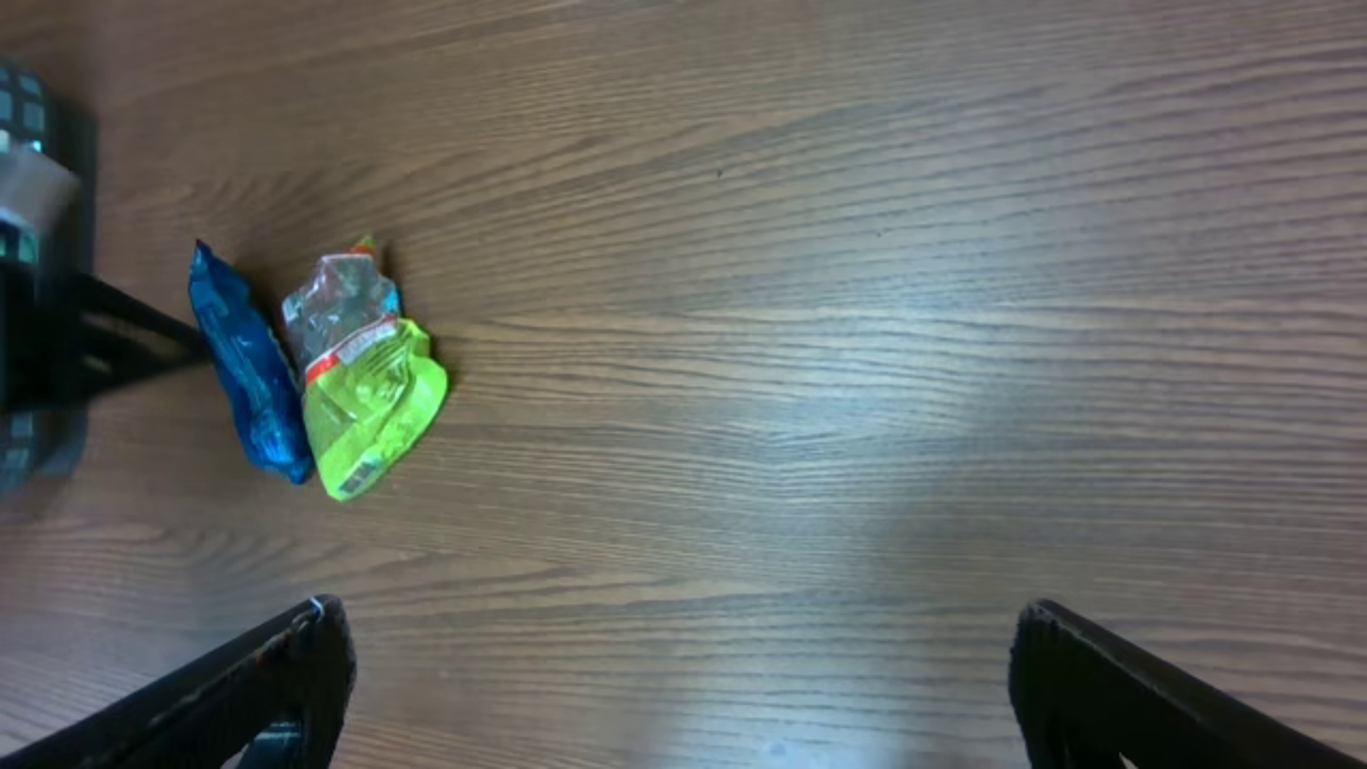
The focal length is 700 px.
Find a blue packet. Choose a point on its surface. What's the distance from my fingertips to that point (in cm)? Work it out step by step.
Where the fingertips would meet: pixel (675, 635), depth ≈ 9.5 cm
Blue packet: pixel (253, 370), depth ≈ 49.4 cm
Forward = object depth − fingertip depth = 49.4 − 9.5 = 39.9 cm
Right of the fingertips ≈ -30.5 cm
Down from the fingertips ≈ -4.2 cm
Distance = √(forward² + right² + down²) = √(39.9² + (-30.5)² + (-4.2)²) = 50.4 cm
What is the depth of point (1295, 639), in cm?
33.0
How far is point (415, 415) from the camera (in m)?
0.470
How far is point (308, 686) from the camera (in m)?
0.085
